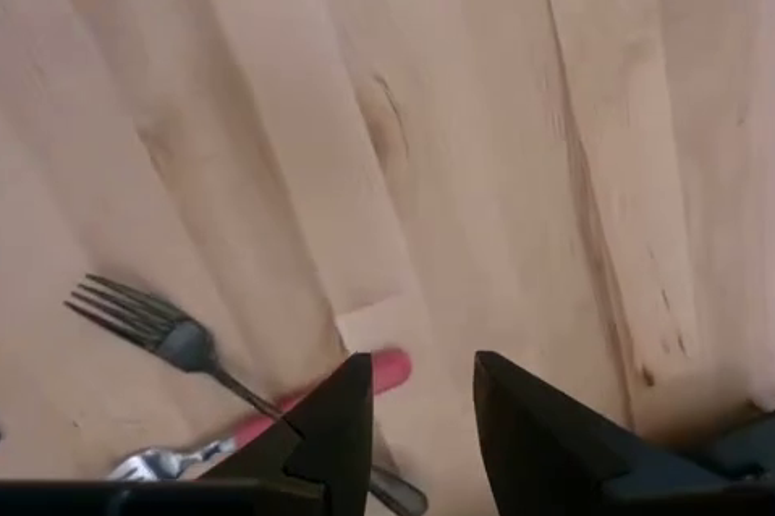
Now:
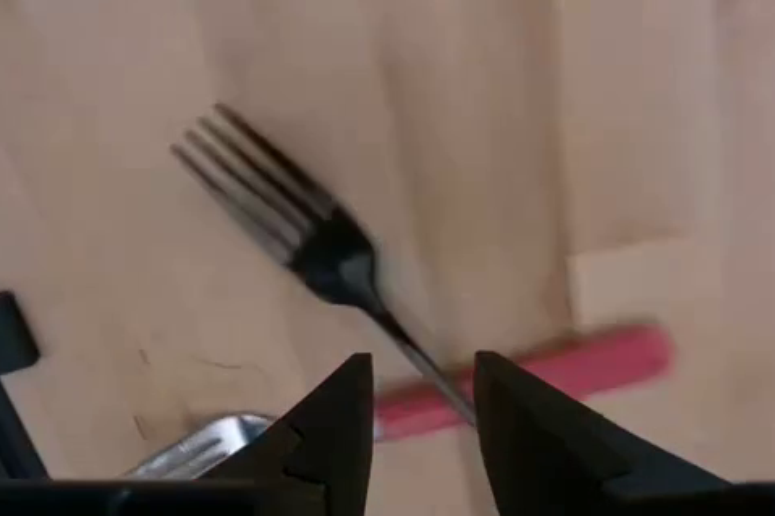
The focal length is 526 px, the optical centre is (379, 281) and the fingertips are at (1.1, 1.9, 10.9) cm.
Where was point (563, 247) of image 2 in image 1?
[327, 314]
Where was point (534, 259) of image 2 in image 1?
[311, 324]
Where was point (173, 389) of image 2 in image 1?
[98, 441]
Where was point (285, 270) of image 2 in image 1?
[155, 358]
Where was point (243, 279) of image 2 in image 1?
[129, 367]
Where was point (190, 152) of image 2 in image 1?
[77, 304]
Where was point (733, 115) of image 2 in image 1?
[408, 225]
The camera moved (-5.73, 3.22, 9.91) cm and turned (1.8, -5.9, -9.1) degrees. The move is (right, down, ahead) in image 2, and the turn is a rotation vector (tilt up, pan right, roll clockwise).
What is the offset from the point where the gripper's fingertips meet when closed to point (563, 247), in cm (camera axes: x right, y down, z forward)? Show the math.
Match in image 1: (327, 314)
Lens distortion: small
Without the rotation = (327, 314) rotated by (-1.8, 5.9, 9.1) degrees = (375, 326)
Disparity in x = 375 - 563 = -188 px
Pixels from centre = 375 - 379 = -4 px
Depth = (focal length * move right - pixels from centre * move ahead) / disparity = (526 * (-5.73) - (-4) * 9.91) / (-188) = (-3013.98 - (-39.64)) / (-188) = -2974.34 / (-188) = 15.8 cm
Right of the camera = (x - centre x) * depth / focal length = (563 - 379) * 15.8 / 526 = 5.5 cm
Down from the camera = (y - centre y) * depth / focal length = (247 - 281) * 15.8 / 526 = -1.0 cm
Offset = (right, down, depth) - fingertips = (5.5, -1.0, 15.8) - (1.1, 1.9, 10.9) = (4.4, -2.9, 4.9) cm
Between the fingers? no
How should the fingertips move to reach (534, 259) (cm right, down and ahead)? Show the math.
Match in image 1: (311, 324)
Lens distortion: small
Without the rotation = (311, 324) rotated by (-1.8, 5.9, 9.1) degrees = (358, 333)
Disparity in x = 358 - 534 = -176 px
Pixels from centre = 358 - 379 = -21 px
Depth = (focal length * move right - pixels from centre * move ahead) / disparity = (526 * (-5.73) - (-21) * 9.91) / (-176) = (-3013.98 - (-208.11)) / (-176) = -2805.87 / (-176) = 15.9 cm
Right of the camera = (x - centre x) * depth / focal length = (534 - 379) * 15.9 / 526 = 4.7 cm
Down from the camera = (y - centre y) * depth / focal length = (259 - 281) * 15.9 / 526 = -0.7 cm
Offset = (right, down, depth) - fingertips = (4.7, -0.7, 15.9) - (1.1, 1.9, 10.9) = (3.6, -2.6, 5.0) cm
Between the fingers? no
